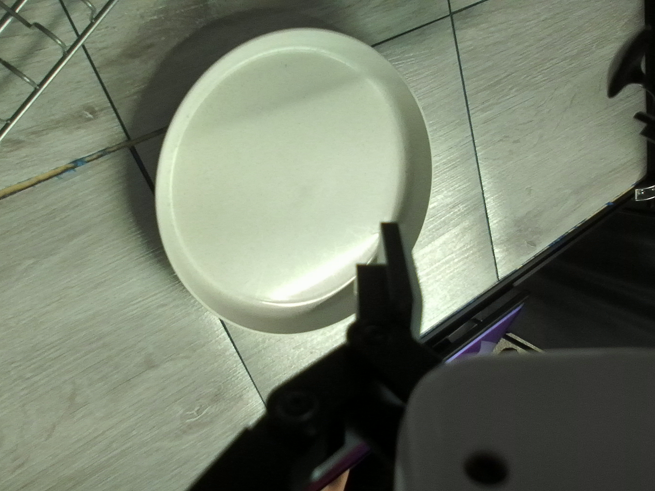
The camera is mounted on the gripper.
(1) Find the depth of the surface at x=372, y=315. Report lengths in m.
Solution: 0.112 metres
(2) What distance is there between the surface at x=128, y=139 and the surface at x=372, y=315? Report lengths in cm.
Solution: 29.4 centimetres
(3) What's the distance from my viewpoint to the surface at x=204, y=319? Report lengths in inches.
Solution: 16.3 inches
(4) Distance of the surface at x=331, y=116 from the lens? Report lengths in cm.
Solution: 41.8 centimetres
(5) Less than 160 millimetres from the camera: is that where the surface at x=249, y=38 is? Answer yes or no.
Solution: no
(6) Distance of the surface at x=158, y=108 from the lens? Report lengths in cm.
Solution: 35.2 centimetres
